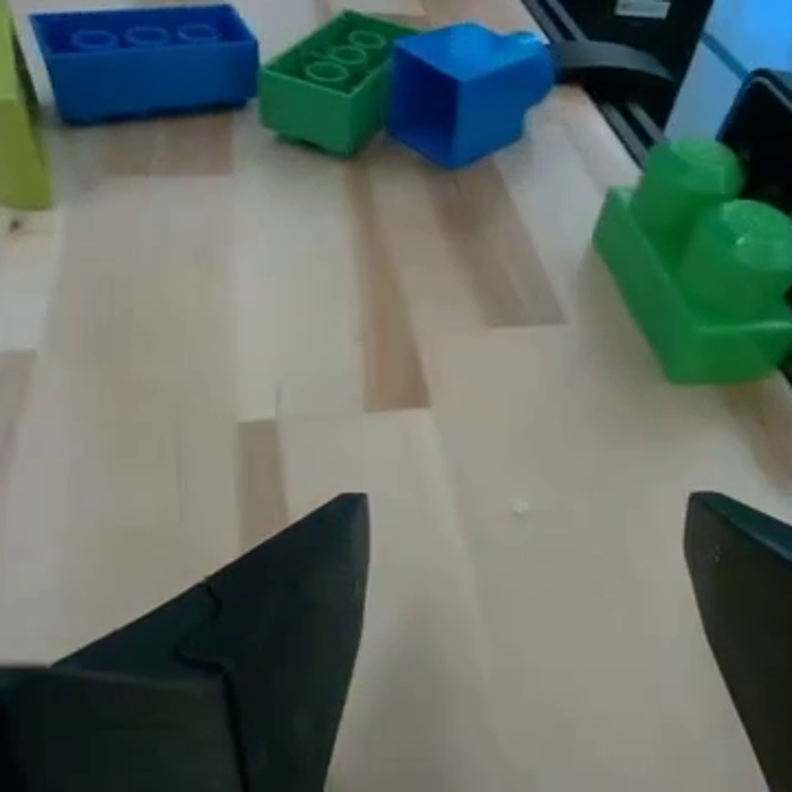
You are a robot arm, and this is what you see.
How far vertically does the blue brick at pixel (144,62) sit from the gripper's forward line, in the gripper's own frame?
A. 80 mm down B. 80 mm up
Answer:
B.
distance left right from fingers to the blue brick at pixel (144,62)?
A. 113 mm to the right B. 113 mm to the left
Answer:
B.
